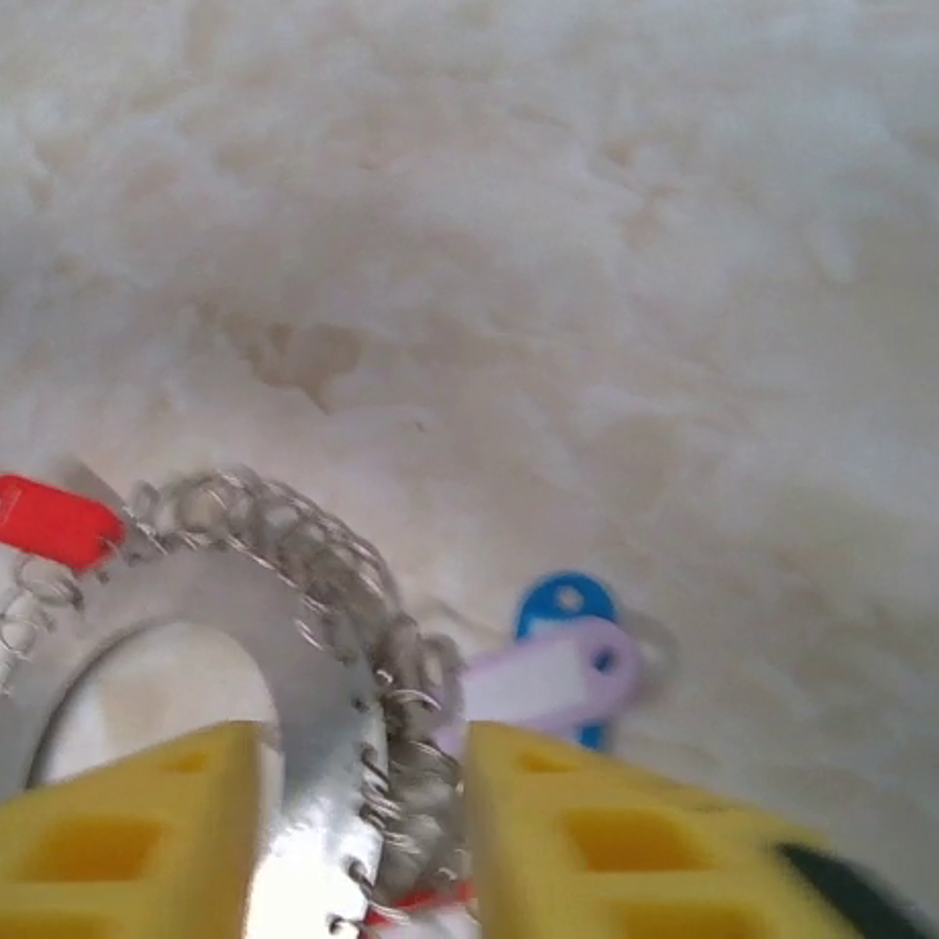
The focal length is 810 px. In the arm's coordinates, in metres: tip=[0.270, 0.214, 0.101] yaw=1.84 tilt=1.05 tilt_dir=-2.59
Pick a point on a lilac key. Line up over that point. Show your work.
Lilac key: pixel (554, 674)
Going straight down, the gripper lands at: (561, 831)
Gap right in the image ≈ 0.002 m
Gap up in the image ≈ 0.031 m
Image right, in the arm's axes = (cos(yaw), sin(yaw)) = (cos(1.84), sin(1.84)) = (-0.266, 0.964)
Image up, in the arm's axes = (-sin(yaw), cos(yaw)) = (-0.964, -0.266)
Move = gap right × image right + gap up × image up = 0.002 × (-0.266, 0.964) + 0.031 × (-0.964, -0.266) = (-0.030, -0.006) m
Target = tip + move = (0.270, 0.214) + (-0.030, -0.006) = (0.240, 0.208) m
Distance to move = √((-0.030)² + (-0.006)²) = 0.031 m
Lined up before moving (within 0.02 m)? 0.031 ≥ 0.02, so no
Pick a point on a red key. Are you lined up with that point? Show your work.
Red key: pixel (39, 519)
Going straight down, the gripper lands at: (561, 831)
Gap right in the image ≈ -0.140 m
Gap up in the image ≈ 0.090 m
Image right, in the arm's axes = (cos(yaw), sin(yaw)) = (cos(1.84), sin(1.84)) = (-0.266, 0.964)
Image up, in the arm's axes = (-sin(yaw), cos(yaw)) = (-0.964, -0.266)
Move = gap right × image right + gap up × image up = -0.140 × (-0.266, 0.964) + 0.090 × (-0.964, -0.266) = (-0.050, -0.159) m
Target = tip + move = (0.270, 0.214) + (-0.050, -0.159) = (0.220, 0.055) m
Distance to move = √((-0.050)² + (-0.159)²) = 0.167 m
Lined up (within 0.02 m)? 0.167 ≥ 0.02, so no
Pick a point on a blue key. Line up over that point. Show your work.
Blue key: pixel (564, 605)
Going straight down, the gripper lands at: (561, 831)
Gap right in the image ≈ 0.008 m
Gap up in the image ≈ 0.047 m
Image right, in the arm's axes = (cos(yaw), sin(yaw)) = (cos(1.84), sin(1.84)) = (-0.266, 0.964)
Image up, in the arm's axes = (-sin(yaw), cos(yaw)) = (-0.964, -0.266)
Move = gap right × image right + gap up × image up = 0.008 × (-0.266, 0.964) + 0.047 × (-0.964, -0.266) = (-0.047, -0.005) m
Target = tip + move = (0.270, 0.214) + (-0.047, -0.005) = (0.223, 0.209) m
Distance to move = √((-0.047)² + (-0.005)²) = 0.047 m
Lined up before moving (within 0.02 m)? 0.047 ≥ 0.02, so no
